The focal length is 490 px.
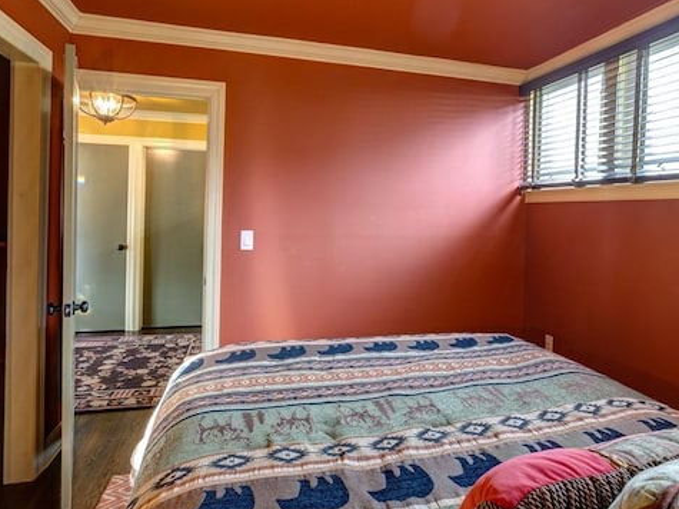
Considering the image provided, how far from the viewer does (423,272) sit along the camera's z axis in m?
3.26

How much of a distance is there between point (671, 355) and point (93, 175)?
5.49m

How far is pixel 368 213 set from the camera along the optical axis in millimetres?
3145

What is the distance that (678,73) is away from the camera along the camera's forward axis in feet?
7.49

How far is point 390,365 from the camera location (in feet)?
6.56

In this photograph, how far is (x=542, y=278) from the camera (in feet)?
10.7

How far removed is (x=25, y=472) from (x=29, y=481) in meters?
0.05

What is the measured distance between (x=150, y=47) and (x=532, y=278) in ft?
9.19

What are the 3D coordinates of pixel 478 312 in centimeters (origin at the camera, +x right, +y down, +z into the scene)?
(97, 40, 336)

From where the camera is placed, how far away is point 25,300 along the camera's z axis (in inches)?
98.0

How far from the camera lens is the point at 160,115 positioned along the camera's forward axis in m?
5.31

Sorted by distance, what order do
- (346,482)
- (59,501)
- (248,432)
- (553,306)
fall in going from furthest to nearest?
(553,306)
(59,501)
(248,432)
(346,482)

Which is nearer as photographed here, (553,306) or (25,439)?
(25,439)

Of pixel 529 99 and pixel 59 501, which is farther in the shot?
pixel 529 99

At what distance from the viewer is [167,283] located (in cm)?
574

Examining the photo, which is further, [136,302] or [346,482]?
[136,302]

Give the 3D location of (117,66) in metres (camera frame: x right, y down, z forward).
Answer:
(-1.23, -1.04, 2.77)

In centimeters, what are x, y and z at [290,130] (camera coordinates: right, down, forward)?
(-29, -75, 300)

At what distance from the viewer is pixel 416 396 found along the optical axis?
1.68 metres

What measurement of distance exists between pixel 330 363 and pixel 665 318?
5.45 feet

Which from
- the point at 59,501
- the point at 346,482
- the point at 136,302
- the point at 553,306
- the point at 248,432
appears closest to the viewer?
the point at 346,482

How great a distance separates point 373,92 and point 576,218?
58.3 inches

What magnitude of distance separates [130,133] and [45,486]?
393cm
